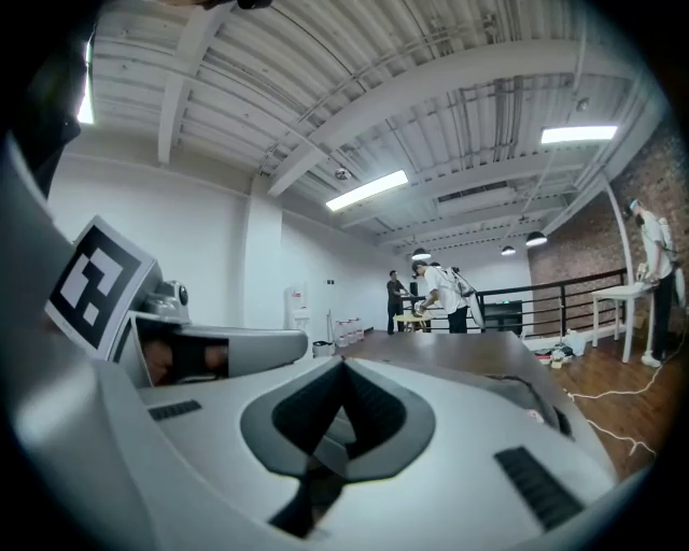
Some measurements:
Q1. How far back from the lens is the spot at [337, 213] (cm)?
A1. The depth is 368.1 centimetres.

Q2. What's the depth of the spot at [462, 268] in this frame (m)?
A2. About 4.715 metres.

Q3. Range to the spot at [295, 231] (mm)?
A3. About 2870 millimetres from the camera.

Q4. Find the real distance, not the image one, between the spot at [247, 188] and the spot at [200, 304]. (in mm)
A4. 1797 millimetres

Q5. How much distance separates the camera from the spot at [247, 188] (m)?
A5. 2.128 metres or so.

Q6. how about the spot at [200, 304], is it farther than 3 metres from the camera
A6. No

